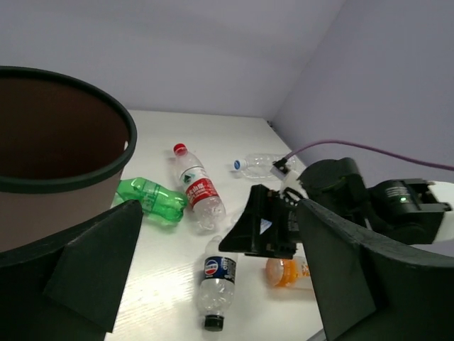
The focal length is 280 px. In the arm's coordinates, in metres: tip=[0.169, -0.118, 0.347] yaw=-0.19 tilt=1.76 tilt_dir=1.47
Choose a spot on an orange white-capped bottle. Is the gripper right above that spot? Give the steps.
Orange white-capped bottle: at (284, 273)
Spot straight below the gripper: below the picture
Offset right in the picture ≈ 0.247 m
Offset up in the picture ≈ 0.183 m
Picture right, in the arm's axes = (cos(yaw), sin(yaw)) = (cos(-0.19), sin(-0.19)) = (0.982, -0.189)
Picture up, in the arm's axes = (-sin(yaw), cos(yaw)) = (0.189, 0.982)
Move = offset right · picture right + offset up · picture up = 0.247 · (0.982, -0.189) + 0.183 · (0.189, 0.982) = (0.277, 0.133) m
New position = tip + move = (0.169, -0.118) + (0.277, 0.133) = (0.446, 0.015) m
Length of the move = √(0.277² + 0.133²) = 0.307 m
Lined up (within 0.02 m)? 0.307 ≥ 0.02, so no
